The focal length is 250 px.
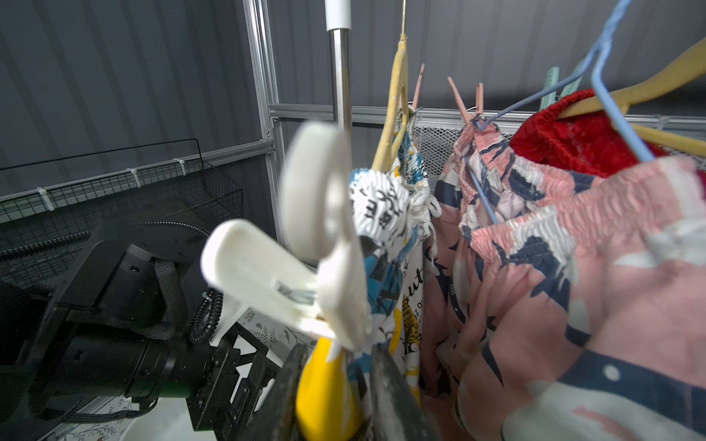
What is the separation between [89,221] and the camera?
0.457 m

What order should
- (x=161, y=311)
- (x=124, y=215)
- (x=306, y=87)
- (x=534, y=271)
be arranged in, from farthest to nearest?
1. (x=306, y=87)
2. (x=124, y=215)
3. (x=161, y=311)
4. (x=534, y=271)

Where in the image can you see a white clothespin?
[341, 288]

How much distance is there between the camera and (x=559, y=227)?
152 mm

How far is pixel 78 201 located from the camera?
1.421 feet

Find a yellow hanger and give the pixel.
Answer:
[396, 100]

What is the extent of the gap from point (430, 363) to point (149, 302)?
0.356 metres

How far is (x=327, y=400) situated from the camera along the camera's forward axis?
63 millimetres

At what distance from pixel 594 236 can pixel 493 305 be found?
0.319ft

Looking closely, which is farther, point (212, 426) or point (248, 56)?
point (248, 56)

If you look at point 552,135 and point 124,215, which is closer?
point 552,135

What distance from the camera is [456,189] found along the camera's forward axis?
0.321m

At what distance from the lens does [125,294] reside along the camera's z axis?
0.173m

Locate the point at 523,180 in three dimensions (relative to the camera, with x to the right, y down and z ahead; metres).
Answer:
(0.159, -0.029, 0.216)

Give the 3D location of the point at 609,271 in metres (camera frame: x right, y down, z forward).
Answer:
(0.129, 0.025, 0.118)

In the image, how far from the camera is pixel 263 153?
2.401ft

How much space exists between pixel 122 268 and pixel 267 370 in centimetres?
14.6

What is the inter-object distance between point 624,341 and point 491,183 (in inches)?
7.26

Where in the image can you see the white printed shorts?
(385, 214)

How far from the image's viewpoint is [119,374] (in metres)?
0.181
